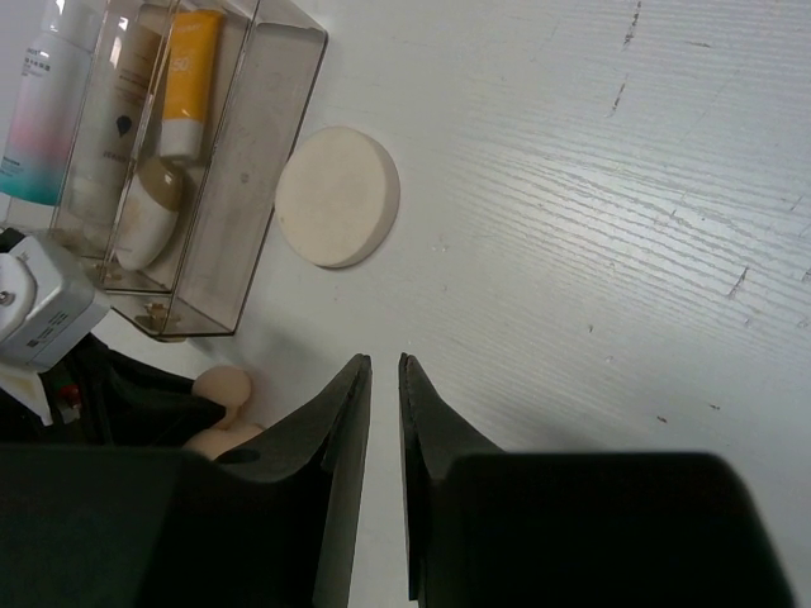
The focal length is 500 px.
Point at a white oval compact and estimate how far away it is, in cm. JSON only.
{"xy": [338, 184], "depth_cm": 30.7}
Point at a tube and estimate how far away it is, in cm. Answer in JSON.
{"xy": [193, 41], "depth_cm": 37.2}
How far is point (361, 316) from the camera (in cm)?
31.0
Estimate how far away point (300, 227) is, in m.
0.32
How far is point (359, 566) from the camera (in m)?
0.30
